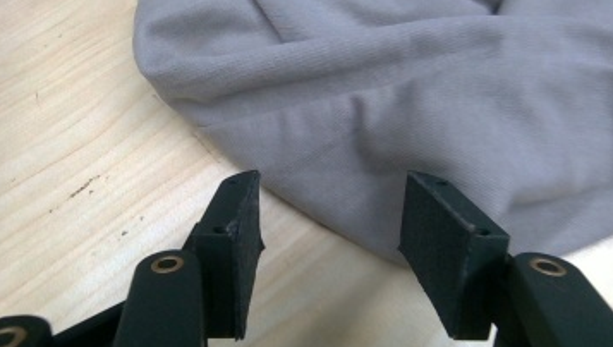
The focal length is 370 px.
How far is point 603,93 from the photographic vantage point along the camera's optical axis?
11.1 cm

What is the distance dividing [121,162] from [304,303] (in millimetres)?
88

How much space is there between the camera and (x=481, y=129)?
10.2 cm

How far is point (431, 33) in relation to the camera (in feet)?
0.427

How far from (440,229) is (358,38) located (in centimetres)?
7.4

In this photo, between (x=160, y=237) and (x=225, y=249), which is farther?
(x=160, y=237)

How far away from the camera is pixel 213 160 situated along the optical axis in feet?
0.444

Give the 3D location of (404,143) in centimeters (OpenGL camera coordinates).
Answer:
(2.8, 0.8, -10.6)

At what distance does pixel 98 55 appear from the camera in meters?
0.166

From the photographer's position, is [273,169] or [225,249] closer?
[225,249]

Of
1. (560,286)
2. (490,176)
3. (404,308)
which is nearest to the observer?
(560,286)

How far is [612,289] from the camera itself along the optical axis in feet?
0.389

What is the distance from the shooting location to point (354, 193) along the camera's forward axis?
114 mm

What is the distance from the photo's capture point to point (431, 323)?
11.6cm

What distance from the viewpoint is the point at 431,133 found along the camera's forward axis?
0.103 metres

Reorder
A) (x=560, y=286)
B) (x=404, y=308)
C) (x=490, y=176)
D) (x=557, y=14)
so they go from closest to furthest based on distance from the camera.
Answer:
(x=560, y=286) → (x=490, y=176) → (x=404, y=308) → (x=557, y=14)

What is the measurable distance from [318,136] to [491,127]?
0.050 metres

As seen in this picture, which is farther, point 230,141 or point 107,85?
point 107,85

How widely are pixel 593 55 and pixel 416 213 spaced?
8.9 centimetres

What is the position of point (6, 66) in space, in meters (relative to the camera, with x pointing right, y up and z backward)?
(-0.136, 0.049, -0.165)

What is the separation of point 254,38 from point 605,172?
0.405 ft

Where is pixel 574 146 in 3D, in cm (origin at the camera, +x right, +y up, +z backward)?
(7.4, 0.7, -10.4)

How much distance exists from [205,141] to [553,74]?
4.60 inches
